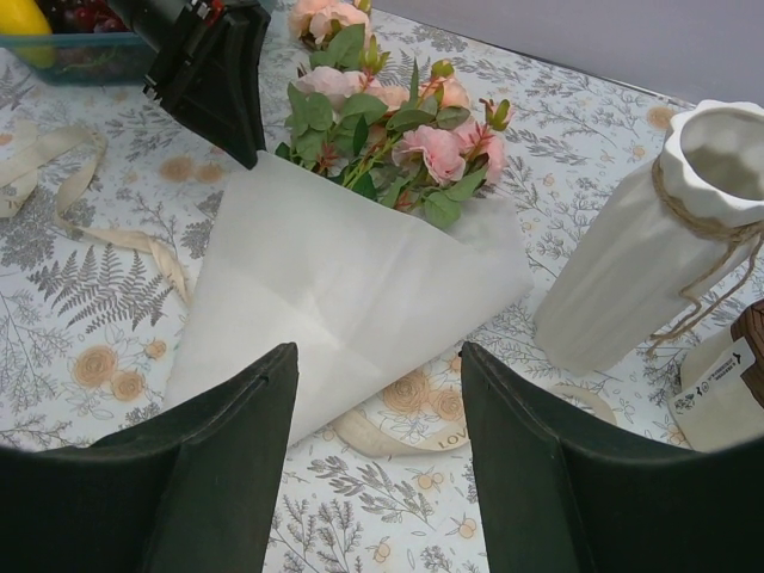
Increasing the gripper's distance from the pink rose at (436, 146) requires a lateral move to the left.
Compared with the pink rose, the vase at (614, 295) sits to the right in the photo.
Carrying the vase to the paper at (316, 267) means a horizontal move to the left in the frame.
